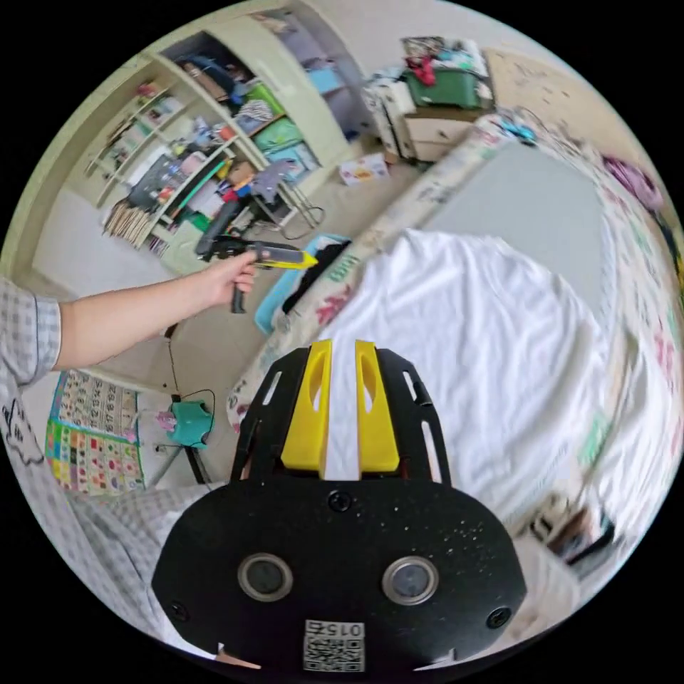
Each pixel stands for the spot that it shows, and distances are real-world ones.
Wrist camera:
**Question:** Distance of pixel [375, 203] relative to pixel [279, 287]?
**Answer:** The Euclidean distance from pixel [279, 287] to pixel [375, 203] measures 92.6 centimeters.

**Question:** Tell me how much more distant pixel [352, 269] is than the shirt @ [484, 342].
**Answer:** Depth-wise, pixel [352, 269] exceeds the shirt @ [484, 342] by 16.8 centimeters.

